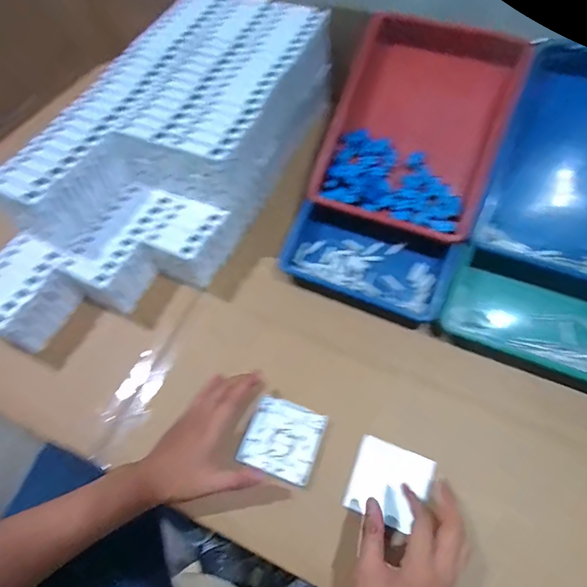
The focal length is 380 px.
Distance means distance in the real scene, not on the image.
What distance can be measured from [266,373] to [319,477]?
176mm

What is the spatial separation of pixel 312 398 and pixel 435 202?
359 millimetres

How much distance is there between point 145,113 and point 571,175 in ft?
2.011

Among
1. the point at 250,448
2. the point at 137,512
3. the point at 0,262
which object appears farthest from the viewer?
the point at 0,262

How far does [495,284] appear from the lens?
0.583 meters

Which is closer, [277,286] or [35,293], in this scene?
[35,293]

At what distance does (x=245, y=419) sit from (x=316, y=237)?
0.960 ft

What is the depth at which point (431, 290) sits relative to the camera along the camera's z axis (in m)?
0.562

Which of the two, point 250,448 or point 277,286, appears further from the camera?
point 277,286

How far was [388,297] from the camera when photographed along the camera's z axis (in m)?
0.573

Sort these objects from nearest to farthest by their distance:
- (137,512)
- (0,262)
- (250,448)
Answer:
(137,512), (250,448), (0,262)

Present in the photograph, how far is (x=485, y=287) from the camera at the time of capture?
57.7 cm

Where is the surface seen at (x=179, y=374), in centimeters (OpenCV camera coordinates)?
(-17.5, 12.4, 59.1)

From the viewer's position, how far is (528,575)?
1.442 ft

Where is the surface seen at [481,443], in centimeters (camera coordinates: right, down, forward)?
(26.5, 21.2, 54.3)

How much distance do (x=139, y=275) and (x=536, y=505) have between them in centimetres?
60.6

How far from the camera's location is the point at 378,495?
0.452 meters

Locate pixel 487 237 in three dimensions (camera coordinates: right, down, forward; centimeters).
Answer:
(28.3, -8.1, 56.3)

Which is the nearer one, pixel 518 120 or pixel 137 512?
pixel 137 512

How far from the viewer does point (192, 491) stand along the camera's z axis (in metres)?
0.431

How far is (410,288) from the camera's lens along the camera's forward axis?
0.570 m

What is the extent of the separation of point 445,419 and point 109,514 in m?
0.456

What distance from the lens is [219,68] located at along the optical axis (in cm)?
58.2
